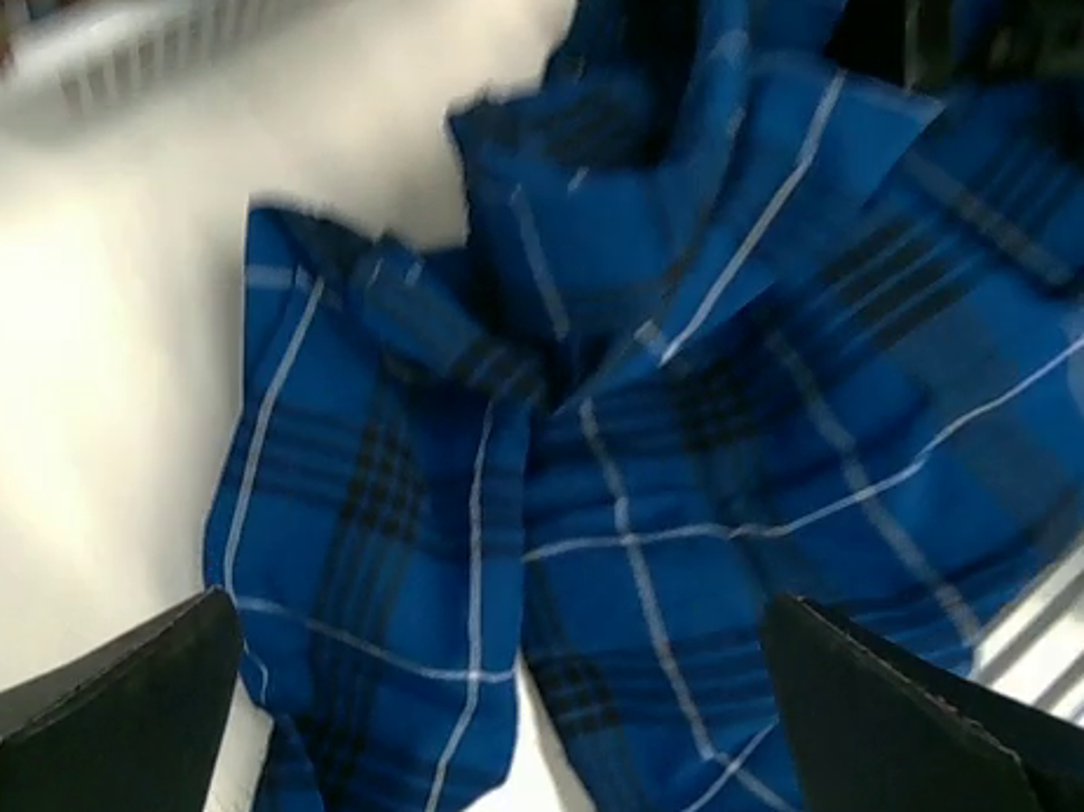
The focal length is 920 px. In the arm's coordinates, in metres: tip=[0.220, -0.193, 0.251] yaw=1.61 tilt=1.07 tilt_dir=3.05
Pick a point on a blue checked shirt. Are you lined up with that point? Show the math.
Blue checked shirt: pixel (780, 325)
Where the gripper would land if lowered vertically: (385, 647)
Error right in the picture ≈ 0.142 m
Error up in the picture ≈ 0.125 m
Picture right, in the arm's axes = (cos(yaw), sin(yaw)) = (cos(1.61), sin(1.61)) = (-0.039, 0.999)
Picture up, in the arm's axes = (-sin(yaw), cos(yaw)) = (-0.999, -0.039)
Move = error right × picture right + error up × picture up = 0.142 × (-0.039, 0.999) + 0.125 × (-0.999, -0.039) = (-0.130, 0.137) m
Target = tip + move = (0.220, -0.193) + (-0.130, 0.137) = (0.090, -0.056) m
Distance to move = √((-0.130)² + 0.137²) = 0.189 m
Lined up (within 0.02 m)? 0.189 ≥ 0.02, so no
